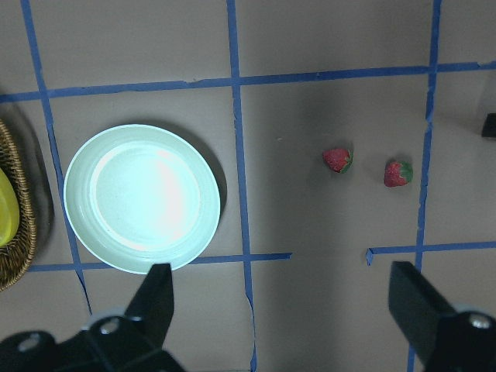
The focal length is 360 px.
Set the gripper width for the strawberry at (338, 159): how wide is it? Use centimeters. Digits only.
3.4
